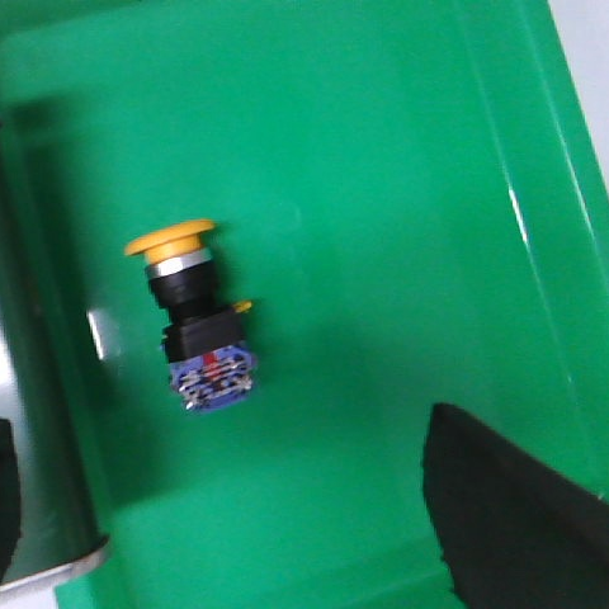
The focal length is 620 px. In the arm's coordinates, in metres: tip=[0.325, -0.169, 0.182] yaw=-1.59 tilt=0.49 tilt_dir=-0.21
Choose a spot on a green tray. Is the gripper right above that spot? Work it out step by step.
Green tray: at (388, 159)
Spot straight below the gripper: (196, 409)
Gap right in the image ≈ 0.097 m
Gap up in the image ≈ 0.115 m
Image right, in the arm's axes = (cos(yaw), sin(yaw)) = (cos(-1.59), sin(-1.59)) = (-0.019, -1.000)
Image up, in the arm's axes = (-sin(yaw), cos(yaw)) = (1.000, -0.019)
Move = gap right × image right + gap up × image up = 0.097 × (-0.019, -1.000) + 0.115 × (1.000, -0.019) = (0.113, -0.099) m
Target = tip + move = (0.325, -0.169) + (0.113, -0.099) = (0.438, -0.268) m
Length of the move = √(0.113² + (-0.099)²) = 0.150 m
Lined up (within 0.02 m)? 0.150 ≥ 0.02, so no
